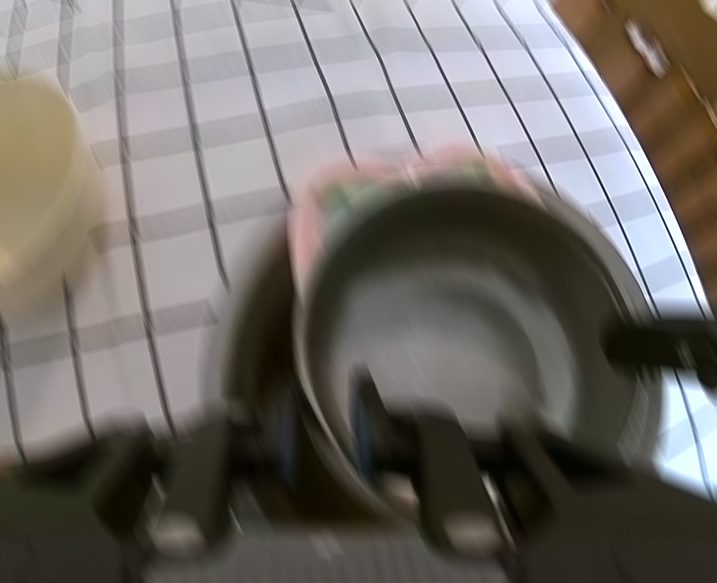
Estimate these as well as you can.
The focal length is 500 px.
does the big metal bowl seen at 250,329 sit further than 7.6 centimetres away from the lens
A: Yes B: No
A: Yes
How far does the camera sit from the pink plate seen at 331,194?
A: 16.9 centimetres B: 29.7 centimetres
A: 16.9 centimetres
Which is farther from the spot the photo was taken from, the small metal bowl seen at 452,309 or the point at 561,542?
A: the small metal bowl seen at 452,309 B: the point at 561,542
A: the small metal bowl seen at 452,309
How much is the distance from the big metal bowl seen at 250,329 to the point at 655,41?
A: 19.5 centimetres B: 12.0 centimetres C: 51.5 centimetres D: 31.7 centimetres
C: 51.5 centimetres
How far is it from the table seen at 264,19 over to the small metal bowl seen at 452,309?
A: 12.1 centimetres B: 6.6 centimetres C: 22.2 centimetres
C: 22.2 centimetres
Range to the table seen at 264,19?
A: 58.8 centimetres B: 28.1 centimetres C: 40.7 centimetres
B: 28.1 centimetres
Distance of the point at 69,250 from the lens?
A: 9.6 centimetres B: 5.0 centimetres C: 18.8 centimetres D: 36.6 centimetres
C: 18.8 centimetres
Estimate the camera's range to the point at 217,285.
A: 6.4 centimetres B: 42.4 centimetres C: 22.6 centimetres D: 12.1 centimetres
C: 22.6 centimetres
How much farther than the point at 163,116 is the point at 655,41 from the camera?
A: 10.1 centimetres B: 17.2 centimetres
B: 17.2 centimetres
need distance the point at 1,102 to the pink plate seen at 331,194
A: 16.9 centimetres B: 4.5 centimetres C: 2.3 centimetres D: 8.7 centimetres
A: 16.9 centimetres
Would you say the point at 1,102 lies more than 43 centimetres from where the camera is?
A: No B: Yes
A: No
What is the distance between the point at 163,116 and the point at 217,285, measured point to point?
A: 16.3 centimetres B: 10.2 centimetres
B: 10.2 centimetres
